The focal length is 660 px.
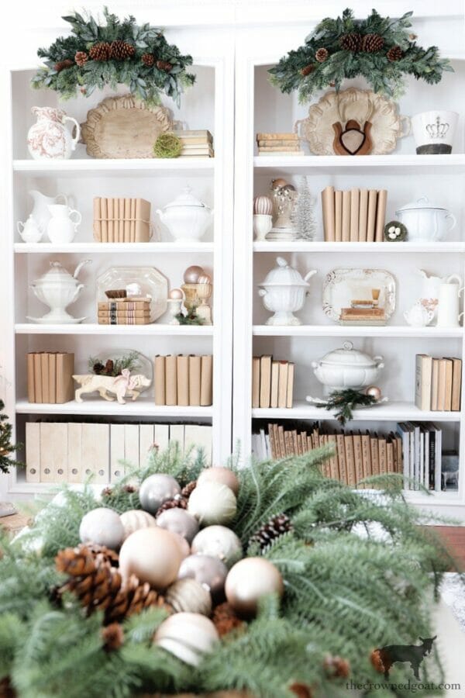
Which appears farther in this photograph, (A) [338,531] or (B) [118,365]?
(B) [118,365]

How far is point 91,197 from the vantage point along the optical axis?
3389 mm

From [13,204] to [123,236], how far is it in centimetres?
54

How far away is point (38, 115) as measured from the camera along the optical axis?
122 inches

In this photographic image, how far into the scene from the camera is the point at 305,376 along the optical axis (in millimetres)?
3369

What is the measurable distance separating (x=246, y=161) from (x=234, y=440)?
4.23 feet

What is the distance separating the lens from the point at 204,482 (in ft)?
3.60

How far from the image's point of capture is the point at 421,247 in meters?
2.98

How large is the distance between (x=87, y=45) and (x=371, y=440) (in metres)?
2.17

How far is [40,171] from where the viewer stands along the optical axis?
3178mm

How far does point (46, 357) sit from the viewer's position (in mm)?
3166

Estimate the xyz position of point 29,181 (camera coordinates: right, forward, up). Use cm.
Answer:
(-103, 333, 85)

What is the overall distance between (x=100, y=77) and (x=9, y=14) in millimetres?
578

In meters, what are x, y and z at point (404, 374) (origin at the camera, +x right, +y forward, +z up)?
(0.87, 3.33, -0.13)

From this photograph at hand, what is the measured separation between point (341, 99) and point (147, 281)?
1.30 metres

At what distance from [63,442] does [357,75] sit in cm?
217

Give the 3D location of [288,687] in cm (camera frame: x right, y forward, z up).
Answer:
(6, 66, -34)

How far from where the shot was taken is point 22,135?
10.6ft

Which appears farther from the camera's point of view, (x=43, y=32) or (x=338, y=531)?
(x=43, y=32)

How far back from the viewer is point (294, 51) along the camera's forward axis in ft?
9.39

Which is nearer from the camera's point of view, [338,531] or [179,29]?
[338,531]
